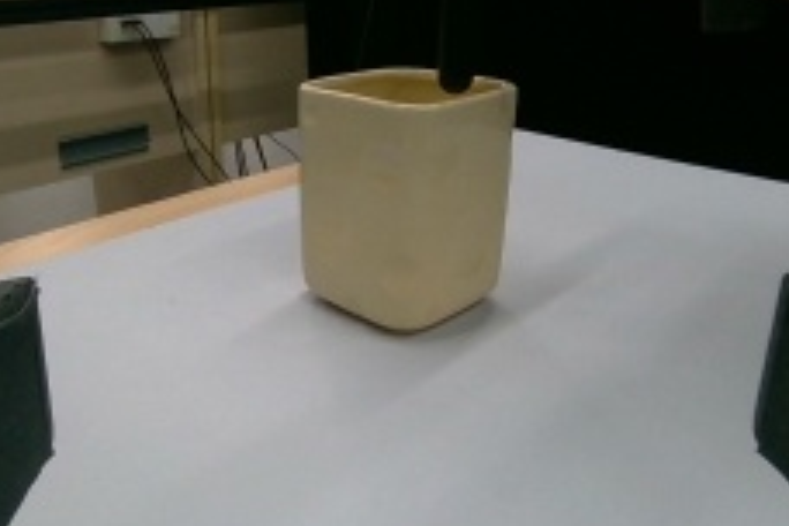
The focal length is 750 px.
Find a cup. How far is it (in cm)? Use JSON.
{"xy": [406, 147], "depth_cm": 31.2}
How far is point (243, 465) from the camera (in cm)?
26.9
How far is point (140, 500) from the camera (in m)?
0.252
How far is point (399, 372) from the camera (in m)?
0.326
